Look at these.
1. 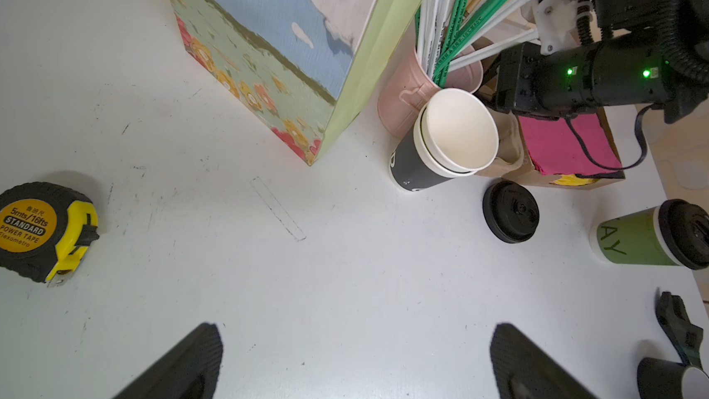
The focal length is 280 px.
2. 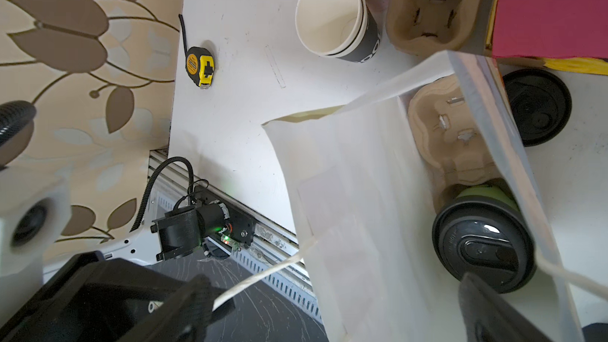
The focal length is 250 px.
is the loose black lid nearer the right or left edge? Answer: right
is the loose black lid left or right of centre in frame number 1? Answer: right
